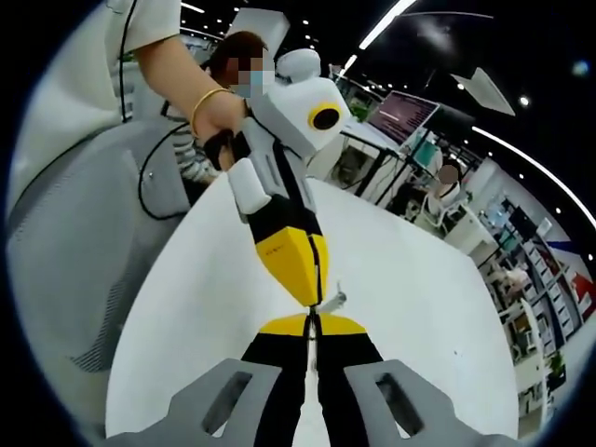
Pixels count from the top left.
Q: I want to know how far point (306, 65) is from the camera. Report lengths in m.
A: 0.113
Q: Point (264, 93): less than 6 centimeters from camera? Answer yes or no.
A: no
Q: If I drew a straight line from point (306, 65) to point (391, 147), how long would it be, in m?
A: 0.558
